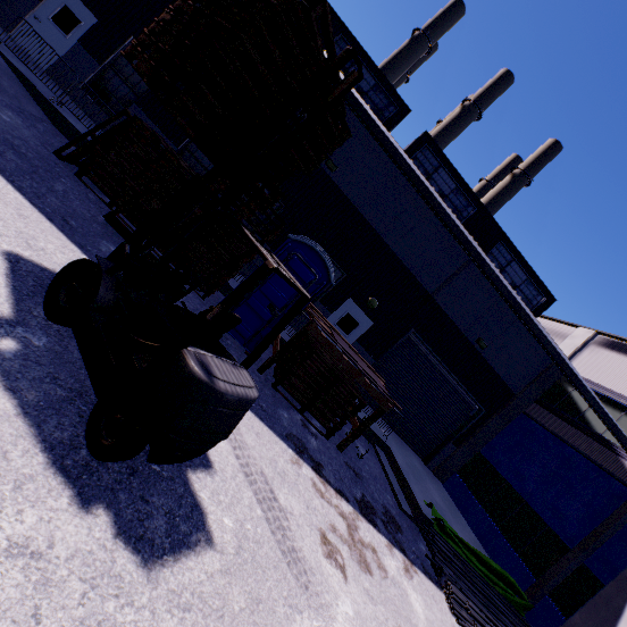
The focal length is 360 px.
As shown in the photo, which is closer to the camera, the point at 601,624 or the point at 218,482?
the point at 218,482

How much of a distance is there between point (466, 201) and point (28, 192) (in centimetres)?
1678

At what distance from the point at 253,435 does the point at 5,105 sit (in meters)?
8.89

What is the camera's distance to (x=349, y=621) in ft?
14.5

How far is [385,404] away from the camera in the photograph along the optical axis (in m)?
8.78

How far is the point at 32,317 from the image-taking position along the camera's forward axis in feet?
12.8

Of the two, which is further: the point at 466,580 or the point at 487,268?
the point at 466,580

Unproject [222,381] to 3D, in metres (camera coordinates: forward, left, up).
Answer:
(3.31, 0.81, -0.59)

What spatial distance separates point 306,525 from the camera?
522 cm

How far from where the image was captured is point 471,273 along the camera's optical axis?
573 inches

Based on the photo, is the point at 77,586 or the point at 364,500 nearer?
the point at 77,586

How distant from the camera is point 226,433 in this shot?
362 centimetres

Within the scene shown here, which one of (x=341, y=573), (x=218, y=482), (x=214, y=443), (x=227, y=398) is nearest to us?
(x=227, y=398)

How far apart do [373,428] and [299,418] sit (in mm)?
4948

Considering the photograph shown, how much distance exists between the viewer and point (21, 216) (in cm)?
517

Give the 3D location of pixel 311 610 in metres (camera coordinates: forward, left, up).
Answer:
(4.04, 0.01, -3.17)

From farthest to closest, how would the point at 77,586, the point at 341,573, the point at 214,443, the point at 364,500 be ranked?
the point at 364,500 > the point at 341,573 > the point at 214,443 > the point at 77,586

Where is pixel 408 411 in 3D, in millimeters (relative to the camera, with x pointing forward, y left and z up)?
(15781, -4144, -4218)

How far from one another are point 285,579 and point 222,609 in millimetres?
1081

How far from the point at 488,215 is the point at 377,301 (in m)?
7.83

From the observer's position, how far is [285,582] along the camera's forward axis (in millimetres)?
4040

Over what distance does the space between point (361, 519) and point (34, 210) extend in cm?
756

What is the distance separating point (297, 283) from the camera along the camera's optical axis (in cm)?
405
